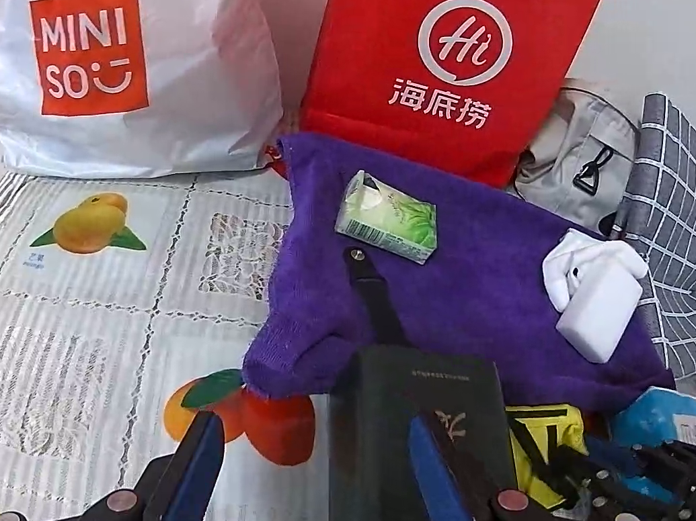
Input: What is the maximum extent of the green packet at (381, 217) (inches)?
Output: about 3.0 inches
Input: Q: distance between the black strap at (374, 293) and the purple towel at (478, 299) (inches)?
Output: about 3.6 inches
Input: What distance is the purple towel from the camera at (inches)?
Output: about 12.1 inches
